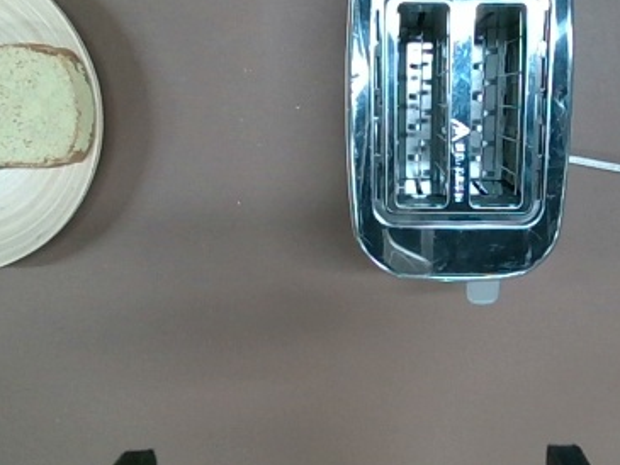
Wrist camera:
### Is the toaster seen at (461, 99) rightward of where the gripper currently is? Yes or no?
Yes

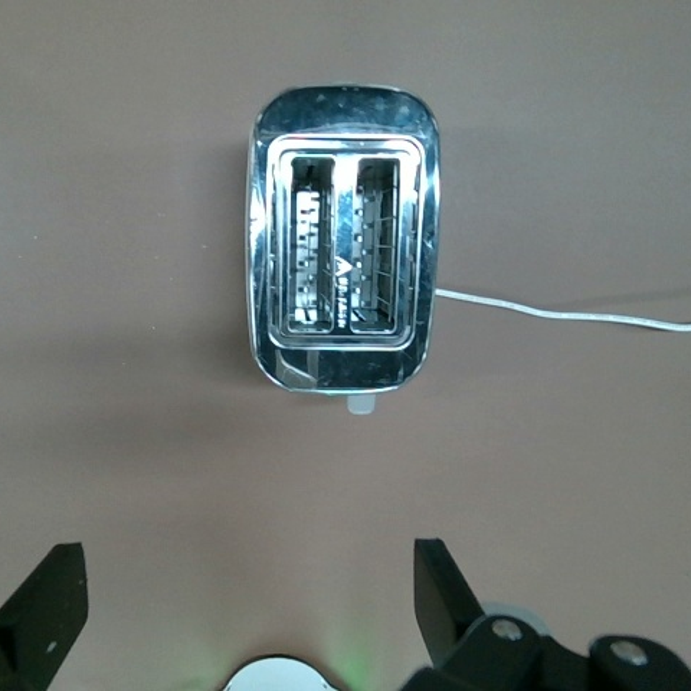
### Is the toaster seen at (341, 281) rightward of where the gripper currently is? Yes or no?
Yes

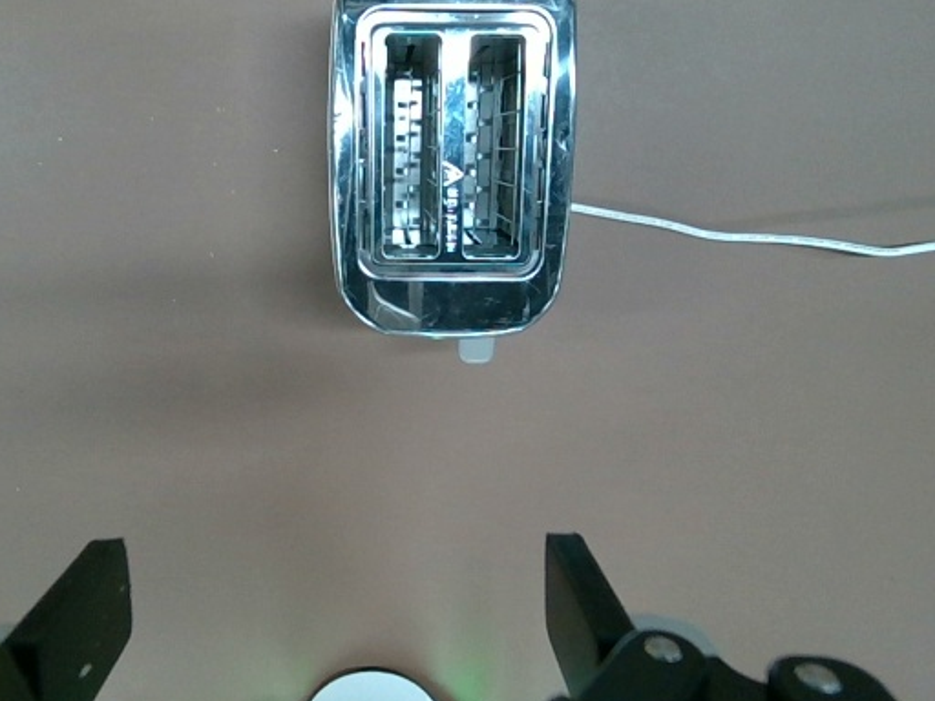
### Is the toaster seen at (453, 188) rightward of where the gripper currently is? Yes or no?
Yes

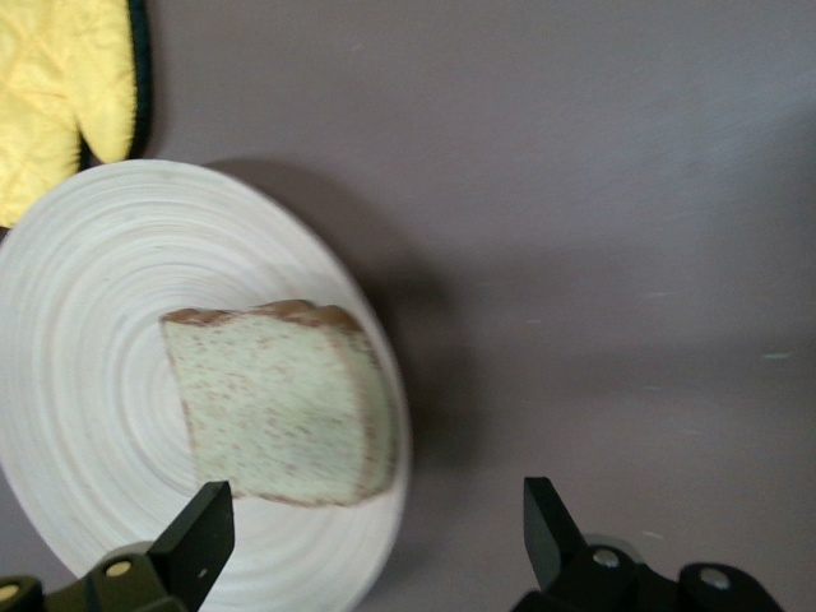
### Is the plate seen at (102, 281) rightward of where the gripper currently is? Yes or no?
No

